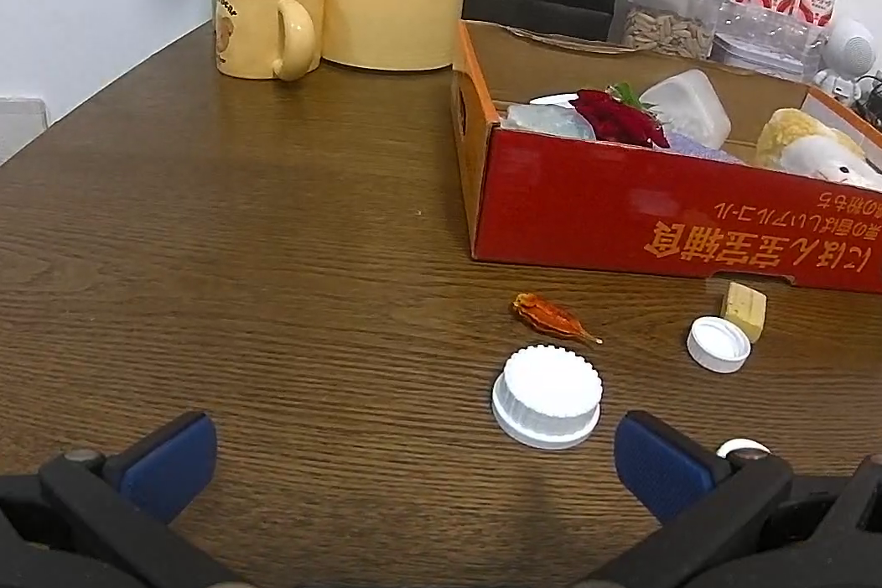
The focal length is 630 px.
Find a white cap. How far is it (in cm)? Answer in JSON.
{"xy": [548, 392], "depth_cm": 21.6}
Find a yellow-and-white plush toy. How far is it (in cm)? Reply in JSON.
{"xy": [796, 142], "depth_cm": 35.6}
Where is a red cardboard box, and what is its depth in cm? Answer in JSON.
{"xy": [539, 199], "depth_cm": 28.5}
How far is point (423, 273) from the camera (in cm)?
29.7
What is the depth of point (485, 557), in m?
0.178
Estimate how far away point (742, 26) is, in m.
0.668
